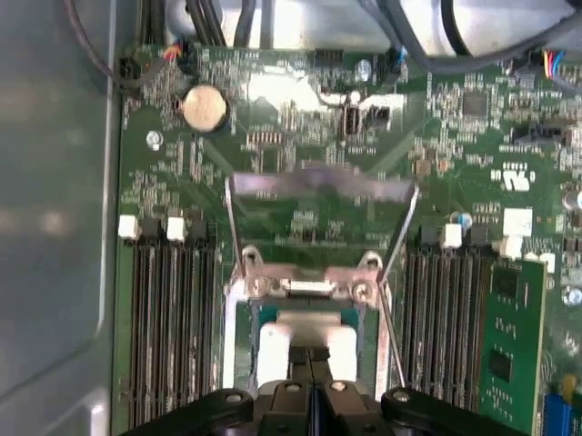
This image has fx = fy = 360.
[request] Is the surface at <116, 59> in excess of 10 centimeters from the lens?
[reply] yes
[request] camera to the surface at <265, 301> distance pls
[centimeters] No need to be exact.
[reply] about 16 centimeters
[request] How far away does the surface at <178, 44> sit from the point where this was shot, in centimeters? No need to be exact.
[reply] about 15 centimeters
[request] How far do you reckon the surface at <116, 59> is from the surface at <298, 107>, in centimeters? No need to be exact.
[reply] about 8 centimeters
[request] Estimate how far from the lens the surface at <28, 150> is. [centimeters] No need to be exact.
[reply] about 11 centimeters
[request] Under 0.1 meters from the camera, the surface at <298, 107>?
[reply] no
